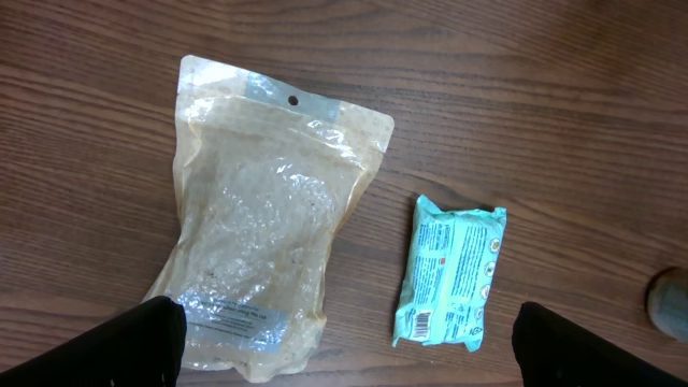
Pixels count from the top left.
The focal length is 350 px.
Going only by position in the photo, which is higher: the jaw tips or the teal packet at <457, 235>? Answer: the teal packet at <457, 235>
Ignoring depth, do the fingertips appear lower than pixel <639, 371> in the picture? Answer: no
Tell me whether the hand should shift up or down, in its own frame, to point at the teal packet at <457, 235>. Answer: down
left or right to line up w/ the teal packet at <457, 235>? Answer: right
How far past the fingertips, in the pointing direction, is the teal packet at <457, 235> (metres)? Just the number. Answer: 0.162
